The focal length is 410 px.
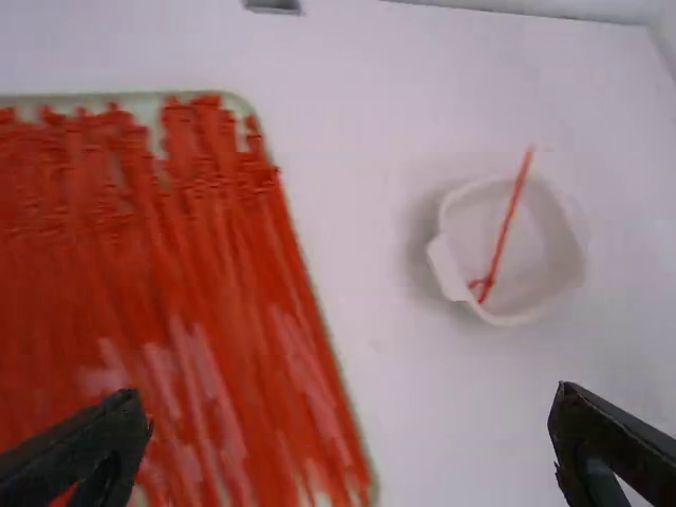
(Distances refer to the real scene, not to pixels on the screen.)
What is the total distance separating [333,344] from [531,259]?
0.268 m

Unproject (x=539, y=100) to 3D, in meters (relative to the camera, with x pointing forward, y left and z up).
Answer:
(0.574, -0.269, 0.220)

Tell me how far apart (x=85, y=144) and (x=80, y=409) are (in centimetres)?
18.3

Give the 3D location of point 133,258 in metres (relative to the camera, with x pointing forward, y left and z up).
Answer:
(0.288, 0.150, -0.001)

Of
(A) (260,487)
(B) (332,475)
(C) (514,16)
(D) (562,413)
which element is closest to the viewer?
(D) (562,413)

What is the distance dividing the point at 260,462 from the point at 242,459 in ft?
0.043

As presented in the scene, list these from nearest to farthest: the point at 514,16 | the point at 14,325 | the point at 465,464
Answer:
the point at 14,325
the point at 465,464
the point at 514,16

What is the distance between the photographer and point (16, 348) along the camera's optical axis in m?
0.247

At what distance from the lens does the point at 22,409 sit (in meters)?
0.241

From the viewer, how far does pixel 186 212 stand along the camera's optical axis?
0.311 metres

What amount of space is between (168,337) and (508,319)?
0.290m

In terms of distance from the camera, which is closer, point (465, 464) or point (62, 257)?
point (62, 257)

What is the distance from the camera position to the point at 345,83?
43.4 cm

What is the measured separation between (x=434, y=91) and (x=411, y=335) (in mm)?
294

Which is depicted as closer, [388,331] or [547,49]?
[388,331]

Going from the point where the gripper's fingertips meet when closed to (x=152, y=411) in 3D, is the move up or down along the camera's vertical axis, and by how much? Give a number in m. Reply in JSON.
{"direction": "down", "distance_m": 0.067}

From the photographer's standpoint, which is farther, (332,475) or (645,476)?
(332,475)

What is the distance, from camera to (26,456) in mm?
64

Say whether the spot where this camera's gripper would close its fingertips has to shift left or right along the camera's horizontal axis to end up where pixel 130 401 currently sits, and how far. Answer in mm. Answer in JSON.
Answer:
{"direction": "left", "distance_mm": 47}

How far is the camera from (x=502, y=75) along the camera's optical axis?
1.818ft

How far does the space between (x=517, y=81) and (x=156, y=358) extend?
0.558 meters

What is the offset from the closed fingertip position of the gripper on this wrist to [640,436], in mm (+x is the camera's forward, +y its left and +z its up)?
(-27, -48, 5)

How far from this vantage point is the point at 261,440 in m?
0.292

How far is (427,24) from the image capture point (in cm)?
51.9

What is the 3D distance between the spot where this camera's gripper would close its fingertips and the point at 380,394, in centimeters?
26.9

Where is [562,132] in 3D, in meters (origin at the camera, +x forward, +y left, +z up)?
(0.576, -0.303, 0.176)

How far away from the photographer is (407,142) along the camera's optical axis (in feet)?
1.465
